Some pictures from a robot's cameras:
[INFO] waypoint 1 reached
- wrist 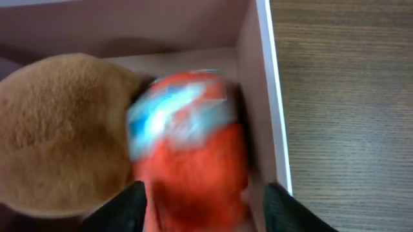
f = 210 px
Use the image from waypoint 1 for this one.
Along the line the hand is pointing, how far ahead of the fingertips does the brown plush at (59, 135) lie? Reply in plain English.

I'd say 0.018 m.

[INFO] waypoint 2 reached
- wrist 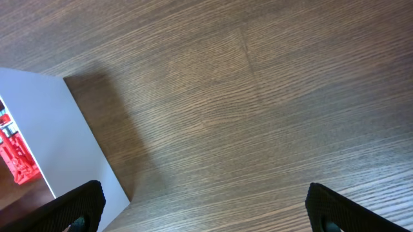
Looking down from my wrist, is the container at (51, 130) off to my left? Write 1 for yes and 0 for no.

1

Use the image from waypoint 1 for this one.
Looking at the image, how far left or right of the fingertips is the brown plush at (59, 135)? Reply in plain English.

Looks like 0.073 m left.

